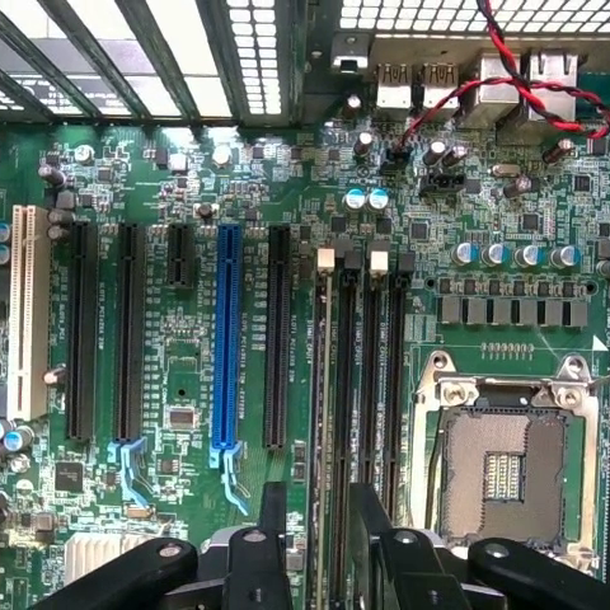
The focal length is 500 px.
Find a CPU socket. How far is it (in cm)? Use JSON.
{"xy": [502, 473], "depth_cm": 20.7}
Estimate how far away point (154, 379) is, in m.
0.212
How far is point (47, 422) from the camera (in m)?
0.213
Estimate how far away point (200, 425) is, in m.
0.211
